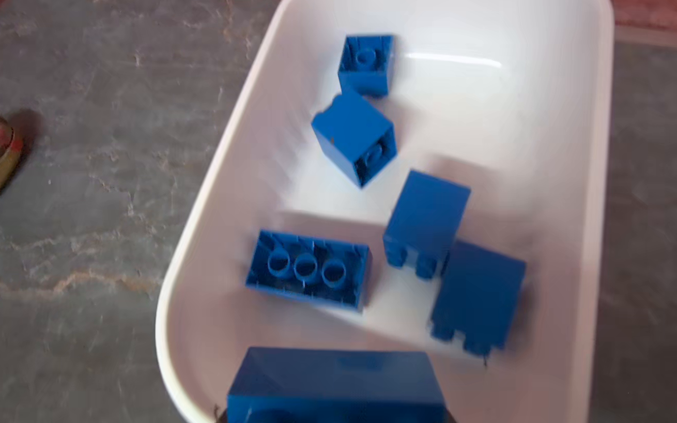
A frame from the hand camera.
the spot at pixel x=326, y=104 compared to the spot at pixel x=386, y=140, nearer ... the spot at pixel x=386, y=140
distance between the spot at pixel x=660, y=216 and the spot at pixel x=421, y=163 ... 12.4 cm
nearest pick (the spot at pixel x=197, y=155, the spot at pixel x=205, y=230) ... the spot at pixel x=205, y=230
